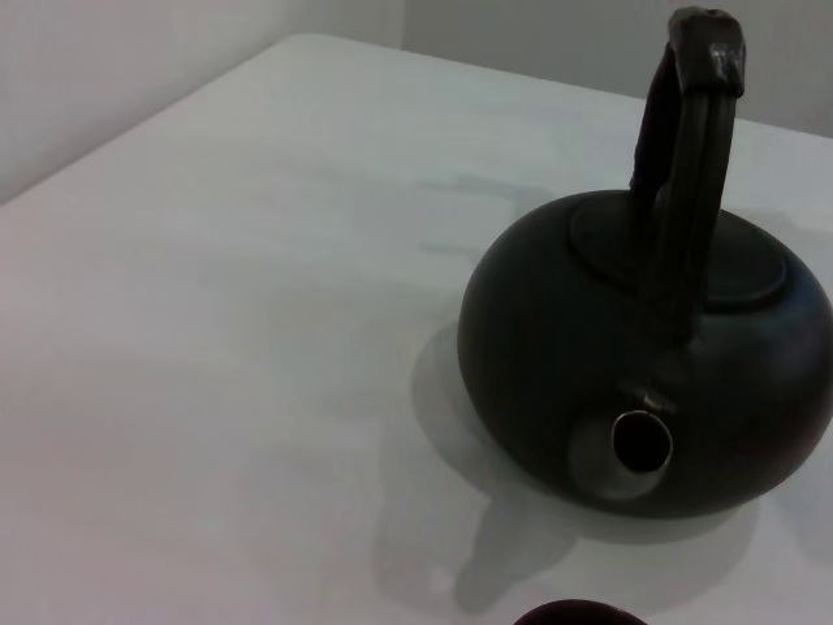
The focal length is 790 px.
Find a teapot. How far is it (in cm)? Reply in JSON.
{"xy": [652, 352], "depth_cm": 23.6}
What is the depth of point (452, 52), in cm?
83.2
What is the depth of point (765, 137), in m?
0.579
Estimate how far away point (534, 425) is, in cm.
25.4
